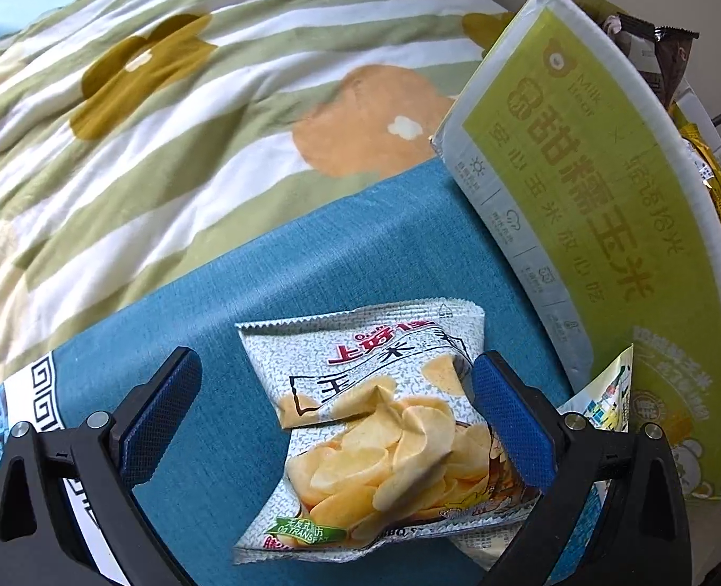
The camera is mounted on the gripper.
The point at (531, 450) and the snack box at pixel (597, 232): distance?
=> 93 millimeters.
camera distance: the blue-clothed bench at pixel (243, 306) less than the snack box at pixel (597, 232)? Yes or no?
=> No.
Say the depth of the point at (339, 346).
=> 140 millimeters.
